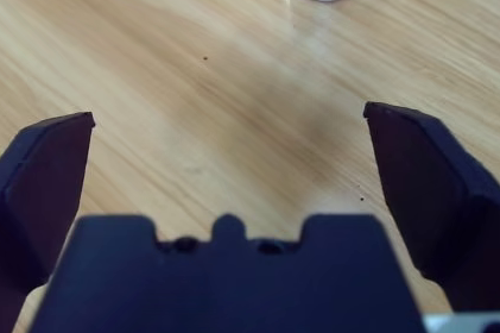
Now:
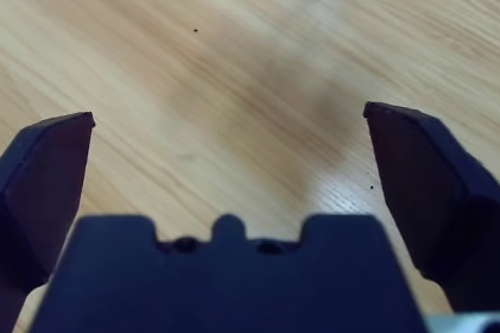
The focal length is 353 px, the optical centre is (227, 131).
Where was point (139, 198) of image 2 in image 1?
[150, 208]
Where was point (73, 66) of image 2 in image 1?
[93, 87]
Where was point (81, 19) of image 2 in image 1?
[102, 46]
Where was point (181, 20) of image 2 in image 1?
[192, 49]
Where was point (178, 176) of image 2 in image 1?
[186, 188]
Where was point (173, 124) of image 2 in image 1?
[183, 140]
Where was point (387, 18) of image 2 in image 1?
[373, 51]
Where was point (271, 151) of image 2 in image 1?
[271, 166]
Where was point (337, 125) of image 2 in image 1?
[331, 143]
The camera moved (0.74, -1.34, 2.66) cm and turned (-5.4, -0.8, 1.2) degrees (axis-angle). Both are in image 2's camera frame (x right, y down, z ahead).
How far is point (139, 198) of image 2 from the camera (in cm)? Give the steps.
In image 1: (150, 208)
Lens distortion: small
With the camera's turn undone = (150, 208) rotated by (5.4, 0.8, -1.2) degrees = (158, 175)
Parallax in y = 175 - 198 = -23 px
Pixels from centre = 175 - 131 = 44 px
Depth = (focal length * move down - pixels from centre * move ahead) / parallax = (353 * (-1.34) - 44 * 2.66) / (-23) = (-473.02 - 117.04) / (-23) = -590.06 / (-23) = 25.7 cm
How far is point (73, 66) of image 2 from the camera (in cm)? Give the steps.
In image 1: (93, 87)
Lens distortion: small
With the camera's turn undone = (93, 87) rotated by (5.4, 0.8, -1.2) degrees = (95, 56)
Parallax in x = 95 - 73 = 22 px
Pixels from centre = 95 - 227 = -132 px
Depth = (focal length * move right - pixels from centre * move ahead) / parallax = (353 * 0.74 - (-132) * 2.66) / 22 = (261.22 - (-351.12)) / 22 = 612.34 / 22 = 27.8 cm
